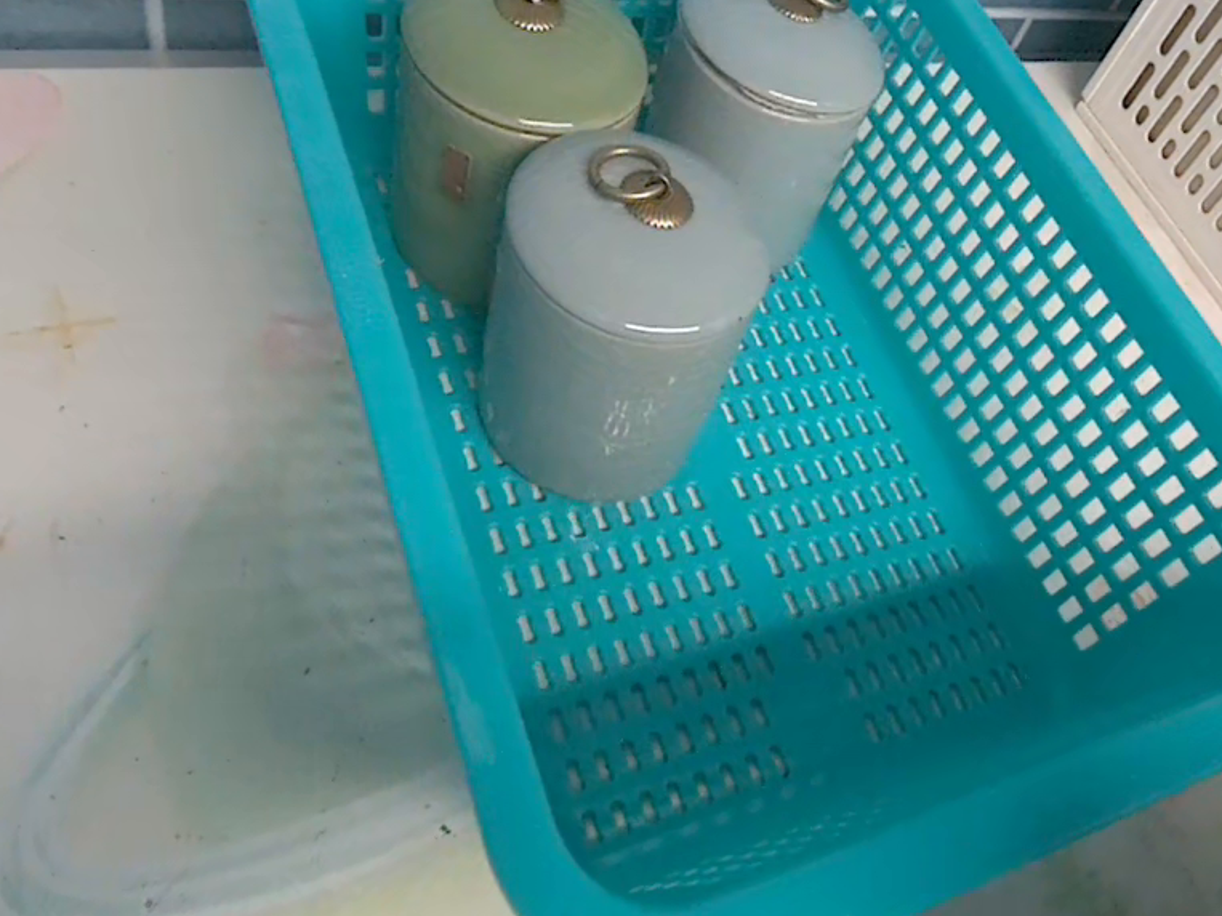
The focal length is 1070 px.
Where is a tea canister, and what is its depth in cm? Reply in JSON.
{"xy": [631, 258], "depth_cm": 30.6}
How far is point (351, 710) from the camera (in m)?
0.309
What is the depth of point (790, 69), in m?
0.383
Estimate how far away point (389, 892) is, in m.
0.288
